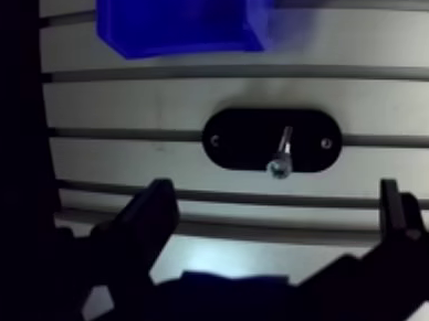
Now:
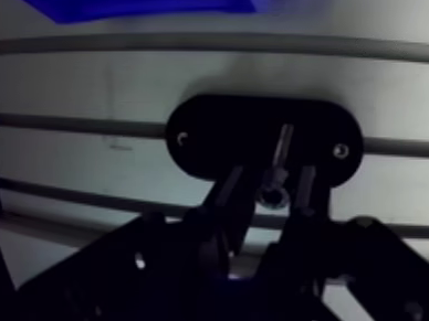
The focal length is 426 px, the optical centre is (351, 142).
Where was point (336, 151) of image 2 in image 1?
[323, 143]
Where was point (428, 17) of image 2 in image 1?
[384, 47]
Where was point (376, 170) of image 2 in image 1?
[352, 158]
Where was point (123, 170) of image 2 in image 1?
[168, 167]
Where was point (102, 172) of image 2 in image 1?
[151, 169]
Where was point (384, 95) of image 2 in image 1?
[356, 104]
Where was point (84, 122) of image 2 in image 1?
[137, 132]
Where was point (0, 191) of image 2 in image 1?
[60, 190]
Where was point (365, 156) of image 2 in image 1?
[343, 147]
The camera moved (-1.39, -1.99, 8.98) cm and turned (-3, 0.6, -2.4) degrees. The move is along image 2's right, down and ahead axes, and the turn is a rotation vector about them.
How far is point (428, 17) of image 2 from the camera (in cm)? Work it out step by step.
In image 1: (384, 47)
Lens distortion: too large to triangulate
Estimated depth ≈ 19.8 cm
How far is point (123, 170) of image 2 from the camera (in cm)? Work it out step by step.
In image 1: (168, 167)
Lens distortion: too large to triangulate
Estimated depth ≈ 22.7 cm
